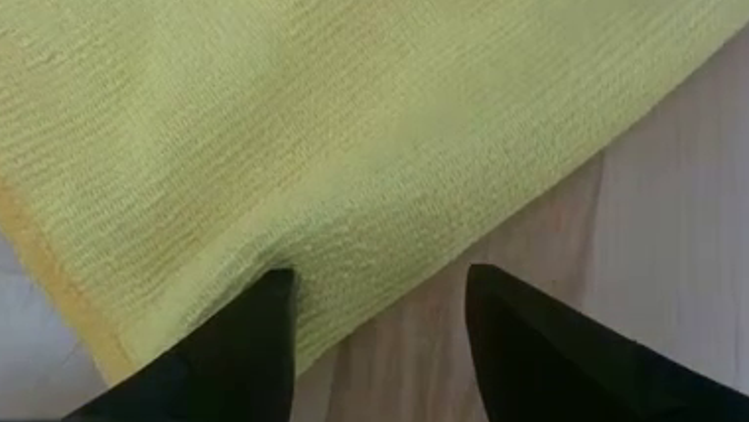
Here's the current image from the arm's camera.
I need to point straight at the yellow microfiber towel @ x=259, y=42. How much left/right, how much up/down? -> Left: 2.1 cm and up: 4.0 cm
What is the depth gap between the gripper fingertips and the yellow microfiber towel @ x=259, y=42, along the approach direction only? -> 2.3 cm
